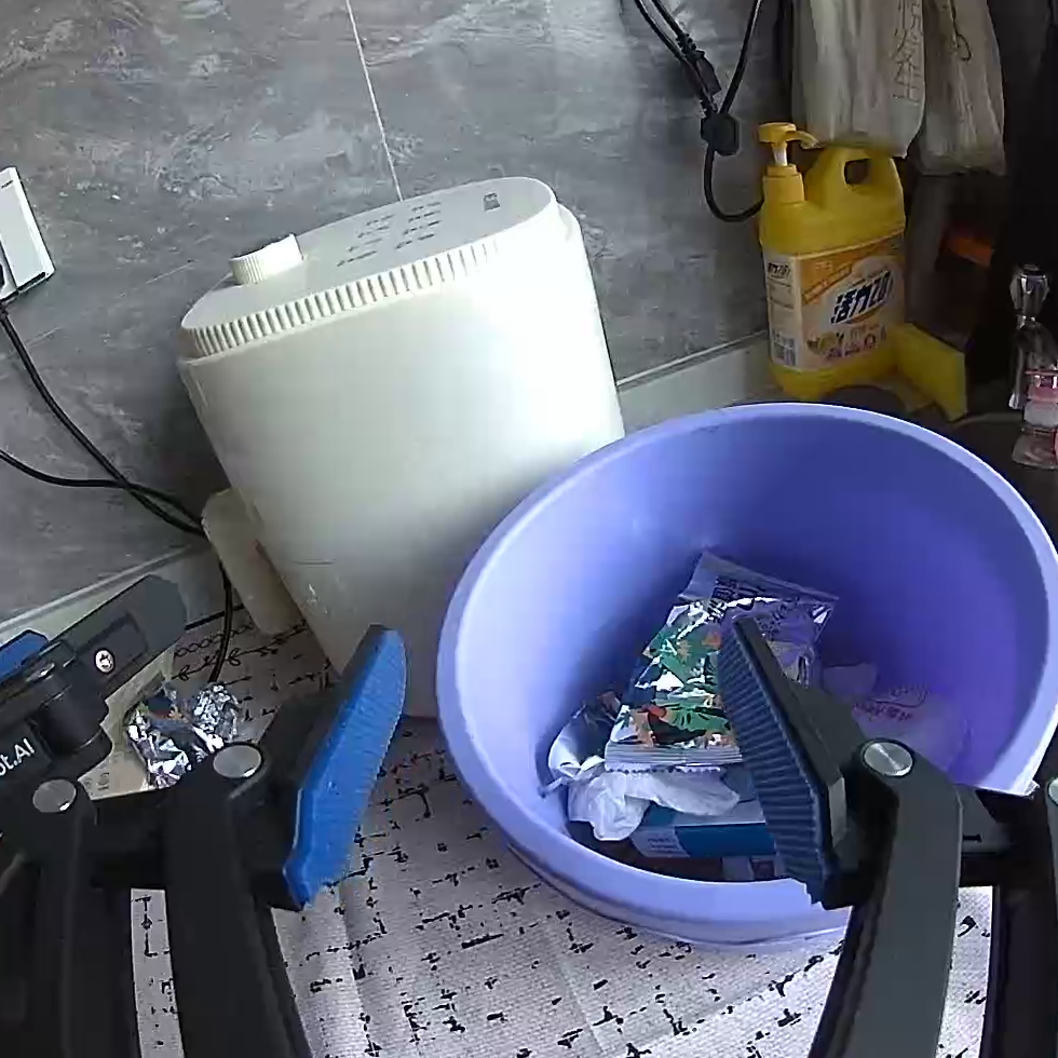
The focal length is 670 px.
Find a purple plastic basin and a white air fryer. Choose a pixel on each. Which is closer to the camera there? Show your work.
Purple plastic basin: pixel (938, 565), depth ≈ 21.8 cm
White air fryer: pixel (387, 375), depth ≈ 24.9 cm
Compare the depths: 21.8 < 24.9
Closer: purple plastic basin
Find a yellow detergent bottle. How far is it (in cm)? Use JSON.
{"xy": [830, 228], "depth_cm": 47.3}
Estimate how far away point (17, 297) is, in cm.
35.2
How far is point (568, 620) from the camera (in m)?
0.259
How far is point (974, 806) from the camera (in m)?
0.066
